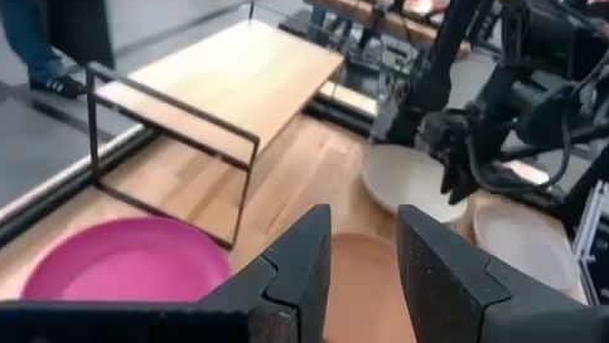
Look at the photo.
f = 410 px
How much lateral travel brings the tool tip in line with the plate seen at (x=136, y=260) in centimetres? Roughly is fine. 23 left
If the gripper moves 10 cm in the direction it points, is it still short of the plate seen at (x=136, y=260), or not? Answer yes or no. yes
Vertically, in the tool's frame, how far is it from the tool tip's line to the plate seen at (x=136, y=260) in centimetres? Roughly is fine. 22 down
